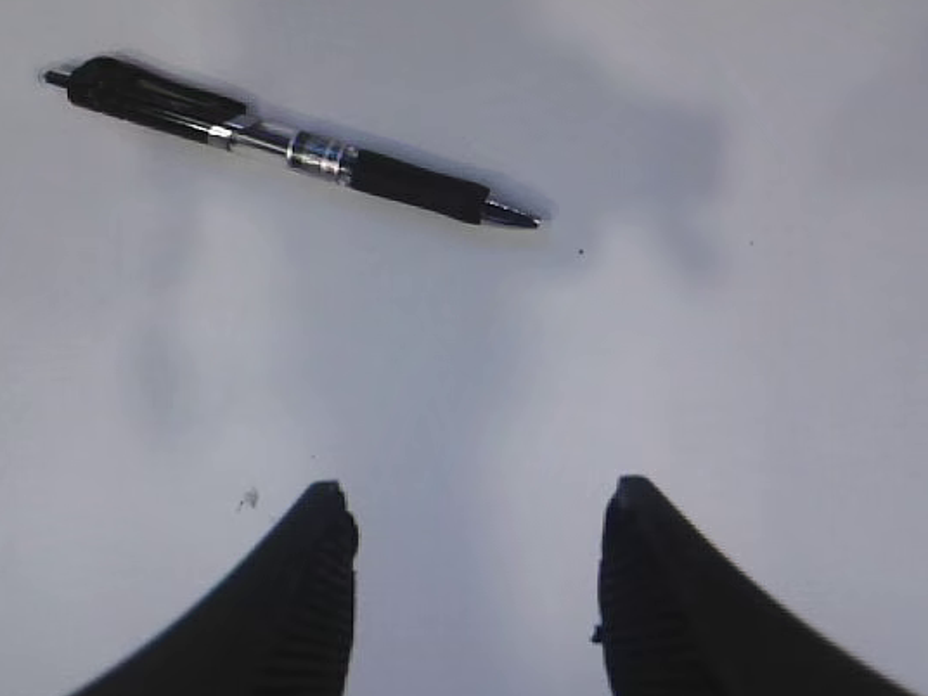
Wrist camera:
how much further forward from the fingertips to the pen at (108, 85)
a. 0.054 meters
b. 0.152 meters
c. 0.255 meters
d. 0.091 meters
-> b
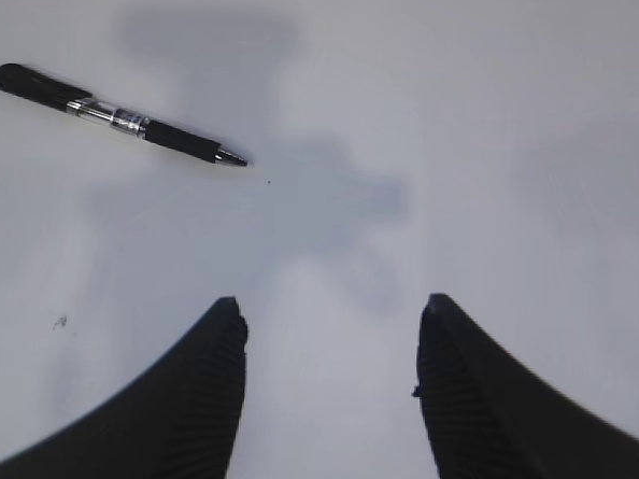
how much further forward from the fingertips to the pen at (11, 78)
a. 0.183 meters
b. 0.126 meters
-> a
